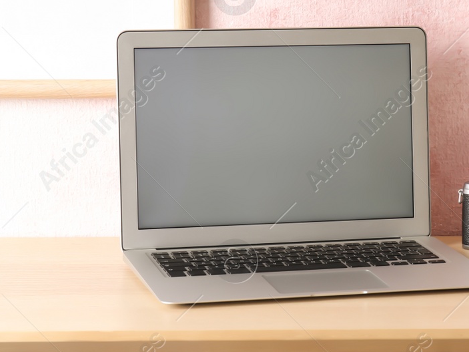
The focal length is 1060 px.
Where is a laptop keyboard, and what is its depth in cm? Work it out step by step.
Pixel: (294, 257)
Endpoints: (155, 261), (441, 259)
Size in pixels = √((441 − 155)² + (261 − 259)²) = 286 px
Real size ≈ 27.5 cm
Distance from the camera = focal length × real size ÷ size in pixels = 1060 × 27.5 ÷ 286 = 101.9 cm
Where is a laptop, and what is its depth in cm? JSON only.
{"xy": [277, 165], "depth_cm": 107.7}
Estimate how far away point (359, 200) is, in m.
1.086
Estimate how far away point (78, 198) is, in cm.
117.6
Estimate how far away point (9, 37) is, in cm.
114.8
